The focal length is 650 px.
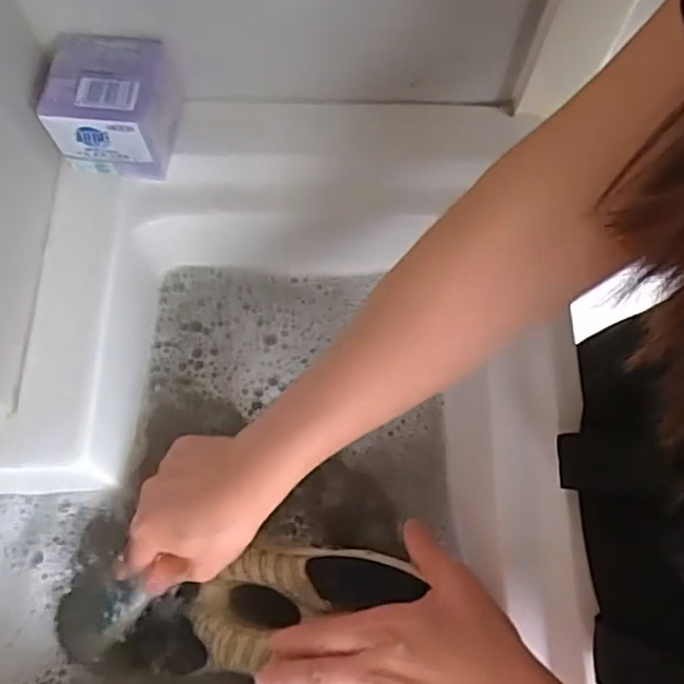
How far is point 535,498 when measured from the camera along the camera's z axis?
0.43m

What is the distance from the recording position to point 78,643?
45.6cm

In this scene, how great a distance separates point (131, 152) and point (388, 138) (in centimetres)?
19.6

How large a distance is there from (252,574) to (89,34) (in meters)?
0.39

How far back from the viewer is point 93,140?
1.455 ft

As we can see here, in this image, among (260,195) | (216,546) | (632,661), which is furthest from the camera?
(260,195)

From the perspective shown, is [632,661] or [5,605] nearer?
[632,661]

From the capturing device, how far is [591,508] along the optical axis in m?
0.36

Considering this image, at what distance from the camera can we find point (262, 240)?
52.4 cm

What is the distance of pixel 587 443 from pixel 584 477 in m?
0.02

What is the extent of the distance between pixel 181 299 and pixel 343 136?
185mm

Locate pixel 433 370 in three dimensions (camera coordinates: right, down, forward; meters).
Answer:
(0.051, 0.016, 0.367)

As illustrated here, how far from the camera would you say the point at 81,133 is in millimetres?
438

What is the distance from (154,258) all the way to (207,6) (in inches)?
7.49

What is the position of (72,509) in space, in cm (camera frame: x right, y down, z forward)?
(-19.4, 12.1, 47.0)

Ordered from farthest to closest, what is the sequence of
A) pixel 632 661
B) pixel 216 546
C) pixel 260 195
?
pixel 260 195 → pixel 216 546 → pixel 632 661

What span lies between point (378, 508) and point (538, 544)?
12.3cm

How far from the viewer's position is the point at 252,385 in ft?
1.70

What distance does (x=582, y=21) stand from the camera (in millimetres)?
430

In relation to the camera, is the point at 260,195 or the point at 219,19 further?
the point at 260,195

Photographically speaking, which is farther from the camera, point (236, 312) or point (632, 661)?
point (236, 312)

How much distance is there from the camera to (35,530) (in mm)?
467

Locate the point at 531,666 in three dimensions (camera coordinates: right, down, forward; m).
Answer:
(0.099, 0.169, 0.340)
